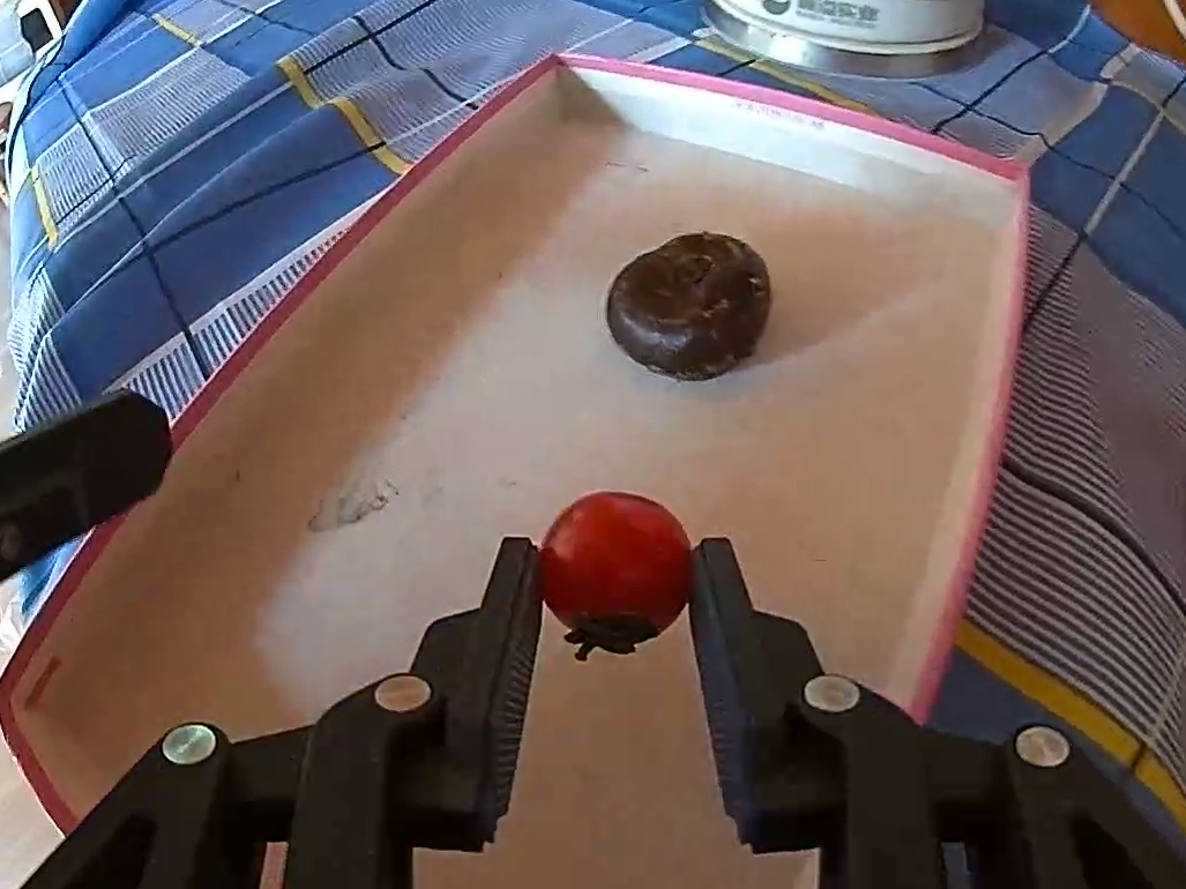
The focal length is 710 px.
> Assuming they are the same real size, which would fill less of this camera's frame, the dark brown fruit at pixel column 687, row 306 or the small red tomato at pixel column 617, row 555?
The dark brown fruit
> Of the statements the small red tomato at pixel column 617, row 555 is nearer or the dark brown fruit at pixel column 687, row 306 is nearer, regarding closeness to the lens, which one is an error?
The dark brown fruit is nearer
